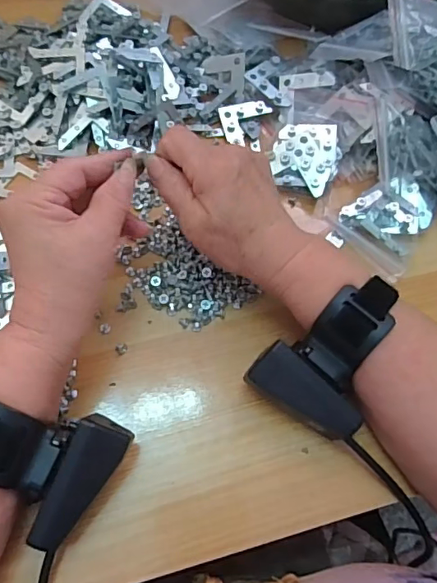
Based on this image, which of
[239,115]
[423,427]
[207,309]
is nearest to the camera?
[423,427]

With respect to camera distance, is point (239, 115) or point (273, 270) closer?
point (273, 270)

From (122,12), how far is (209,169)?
25.7cm

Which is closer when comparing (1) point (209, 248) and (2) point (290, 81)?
(1) point (209, 248)

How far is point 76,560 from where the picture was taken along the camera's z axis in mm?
292

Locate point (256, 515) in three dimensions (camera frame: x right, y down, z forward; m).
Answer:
(0.023, 0.135, 0.308)

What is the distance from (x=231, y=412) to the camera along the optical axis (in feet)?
1.09

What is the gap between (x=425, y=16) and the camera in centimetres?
38.0

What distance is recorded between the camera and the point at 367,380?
11.78 inches

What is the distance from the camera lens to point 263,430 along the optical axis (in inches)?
12.94

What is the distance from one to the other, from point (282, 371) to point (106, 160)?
0.16 metres

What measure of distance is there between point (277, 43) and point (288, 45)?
0.036 ft

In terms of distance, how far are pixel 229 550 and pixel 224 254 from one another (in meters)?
0.17

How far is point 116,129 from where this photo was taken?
0.39 m

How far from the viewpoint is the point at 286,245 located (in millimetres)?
305

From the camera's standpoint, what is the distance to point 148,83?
0.40m

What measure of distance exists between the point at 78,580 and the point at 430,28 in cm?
44.0

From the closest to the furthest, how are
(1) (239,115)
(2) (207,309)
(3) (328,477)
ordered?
(3) (328,477) < (2) (207,309) < (1) (239,115)

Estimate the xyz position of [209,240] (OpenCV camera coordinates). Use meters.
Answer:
(-0.006, -0.031, 0.300)

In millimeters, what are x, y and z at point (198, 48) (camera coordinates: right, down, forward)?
(-18, -221, 452)

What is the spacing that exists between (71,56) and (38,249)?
23.3 centimetres

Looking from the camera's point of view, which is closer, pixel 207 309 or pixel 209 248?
pixel 209 248

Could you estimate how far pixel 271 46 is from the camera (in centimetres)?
44.6
